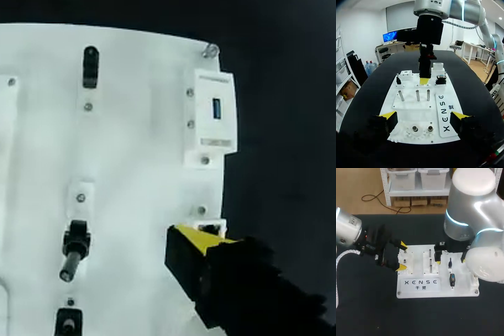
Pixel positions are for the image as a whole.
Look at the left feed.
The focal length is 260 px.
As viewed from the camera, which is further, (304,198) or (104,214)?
(304,198)

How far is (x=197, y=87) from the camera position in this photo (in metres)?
0.151

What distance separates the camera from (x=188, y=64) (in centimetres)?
17.2

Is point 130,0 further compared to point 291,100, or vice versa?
point 291,100

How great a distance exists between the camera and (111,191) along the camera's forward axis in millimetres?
152

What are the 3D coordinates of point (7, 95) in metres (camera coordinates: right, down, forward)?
(-0.095, -0.044, 0.132)

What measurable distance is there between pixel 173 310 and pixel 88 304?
55 millimetres

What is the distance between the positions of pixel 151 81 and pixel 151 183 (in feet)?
0.212

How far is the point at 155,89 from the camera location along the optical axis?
164mm

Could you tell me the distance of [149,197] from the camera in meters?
0.159

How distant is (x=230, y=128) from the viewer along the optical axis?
6.09 inches

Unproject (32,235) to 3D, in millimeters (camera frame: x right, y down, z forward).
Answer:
(-78, 42, 137)

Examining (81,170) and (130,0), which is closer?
(81,170)

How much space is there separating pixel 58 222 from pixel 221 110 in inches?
4.62

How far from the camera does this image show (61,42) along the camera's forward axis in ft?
0.483

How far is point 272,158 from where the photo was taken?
0.640ft

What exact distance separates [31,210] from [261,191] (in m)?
0.159

